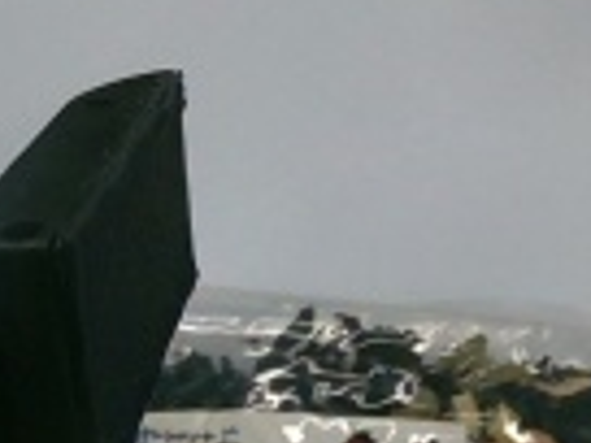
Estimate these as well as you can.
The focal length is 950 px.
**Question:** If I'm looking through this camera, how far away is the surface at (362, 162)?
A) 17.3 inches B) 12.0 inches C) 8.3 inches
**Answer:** B) 12.0 inches

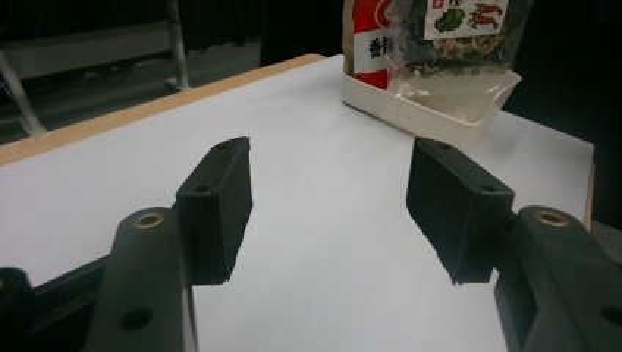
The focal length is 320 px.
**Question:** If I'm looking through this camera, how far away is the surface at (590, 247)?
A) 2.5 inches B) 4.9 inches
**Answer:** A) 2.5 inches

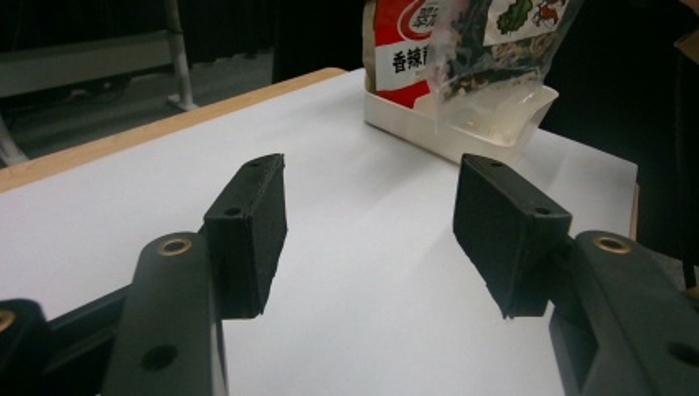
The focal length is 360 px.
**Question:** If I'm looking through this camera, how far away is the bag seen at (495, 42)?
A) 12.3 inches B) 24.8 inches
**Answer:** A) 12.3 inches

